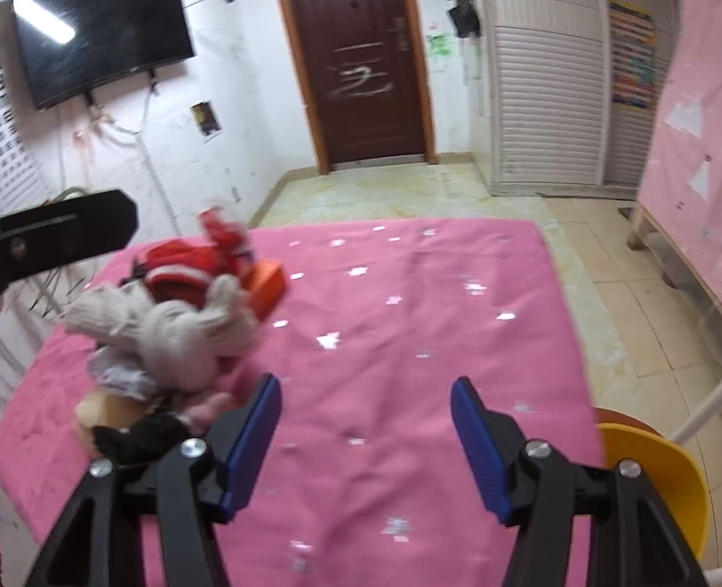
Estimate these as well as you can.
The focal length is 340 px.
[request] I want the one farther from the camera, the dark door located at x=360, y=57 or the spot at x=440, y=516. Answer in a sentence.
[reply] Between the dark door located at x=360, y=57 and the spot at x=440, y=516, the object deeper in the scene is the dark door located at x=360, y=57.
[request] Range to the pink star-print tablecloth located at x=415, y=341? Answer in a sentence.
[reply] The depth at the pink star-print tablecloth located at x=415, y=341 is 0.22 m.
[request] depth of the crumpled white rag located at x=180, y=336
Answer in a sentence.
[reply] The distance between the lens and the crumpled white rag located at x=180, y=336 is 0.18 m.
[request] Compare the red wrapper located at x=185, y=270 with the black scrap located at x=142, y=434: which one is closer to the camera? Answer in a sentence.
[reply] Depth-wise, of the red wrapper located at x=185, y=270 and the black scrap located at x=142, y=434, the nearer is the black scrap.
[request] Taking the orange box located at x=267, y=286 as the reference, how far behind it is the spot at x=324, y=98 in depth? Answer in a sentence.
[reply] Along the depth axis, the spot at x=324, y=98 lies beyond the orange box located at x=267, y=286 by 1.87 m.
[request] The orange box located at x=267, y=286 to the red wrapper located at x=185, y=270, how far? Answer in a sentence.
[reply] The direct distance between the orange box located at x=267, y=286 and the red wrapper located at x=185, y=270 works out to 0.07 m.
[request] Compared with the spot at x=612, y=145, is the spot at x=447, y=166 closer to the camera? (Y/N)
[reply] N
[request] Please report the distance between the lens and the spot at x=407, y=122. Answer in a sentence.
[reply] The camera sees the spot at x=407, y=122 at a depth of 2.22 m.
